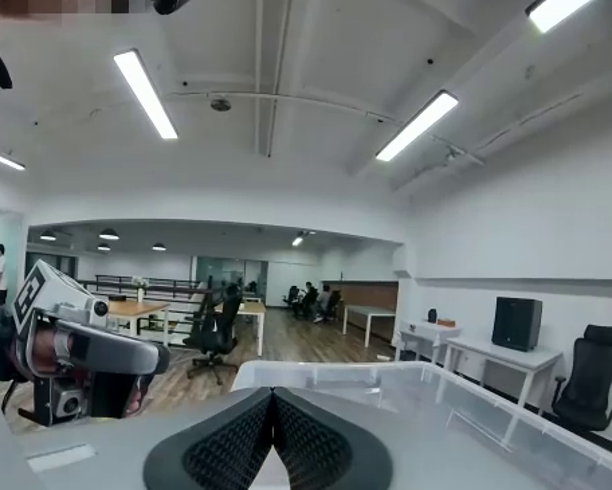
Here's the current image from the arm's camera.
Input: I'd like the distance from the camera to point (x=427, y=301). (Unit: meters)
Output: 3.409 m
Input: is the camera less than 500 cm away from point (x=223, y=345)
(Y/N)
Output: Y
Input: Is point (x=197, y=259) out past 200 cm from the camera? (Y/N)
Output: Y
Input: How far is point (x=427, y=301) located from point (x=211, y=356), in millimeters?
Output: 3662 mm
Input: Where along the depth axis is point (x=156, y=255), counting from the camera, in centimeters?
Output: 457.1 cm
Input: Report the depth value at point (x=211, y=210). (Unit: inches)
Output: 122.9 in
